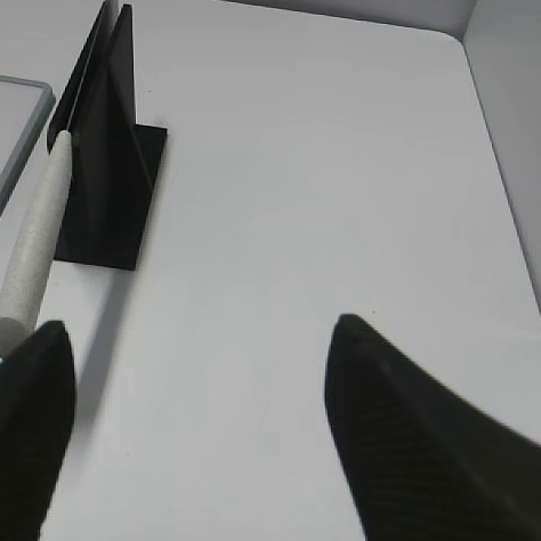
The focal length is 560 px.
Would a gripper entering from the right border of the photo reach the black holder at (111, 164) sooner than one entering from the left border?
no
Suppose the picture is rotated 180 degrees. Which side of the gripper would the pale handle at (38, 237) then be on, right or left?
right
